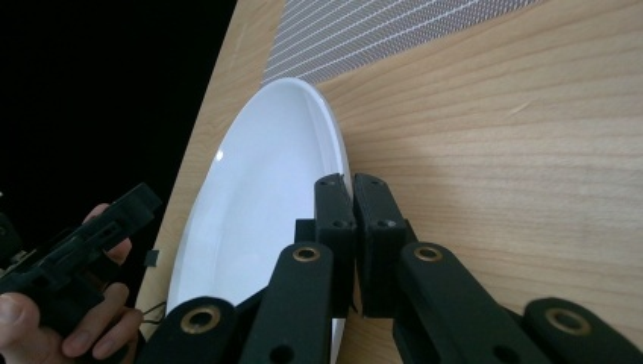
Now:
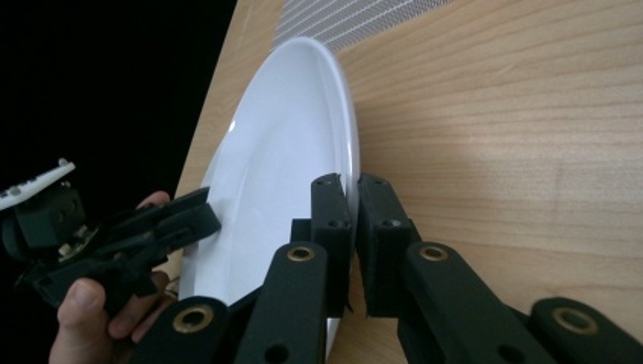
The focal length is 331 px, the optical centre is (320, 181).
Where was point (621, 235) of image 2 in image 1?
out of view
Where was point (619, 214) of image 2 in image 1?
out of view
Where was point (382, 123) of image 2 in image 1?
[385, 156]
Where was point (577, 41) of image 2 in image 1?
[598, 83]
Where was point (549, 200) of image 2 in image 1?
[575, 257]
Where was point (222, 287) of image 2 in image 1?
hidden
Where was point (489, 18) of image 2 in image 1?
[498, 52]
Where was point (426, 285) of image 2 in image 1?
on the gripper
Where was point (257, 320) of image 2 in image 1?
on the gripper
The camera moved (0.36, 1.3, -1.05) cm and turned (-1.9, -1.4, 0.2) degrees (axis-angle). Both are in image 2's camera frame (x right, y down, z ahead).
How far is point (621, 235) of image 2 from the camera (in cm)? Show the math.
Match in image 1: out of view, so can't triangulate
Depth ≈ 9.1 cm
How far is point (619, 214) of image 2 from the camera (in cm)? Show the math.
Match in image 1: out of view, so can't triangulate
Depth ≈ 9.2 cm
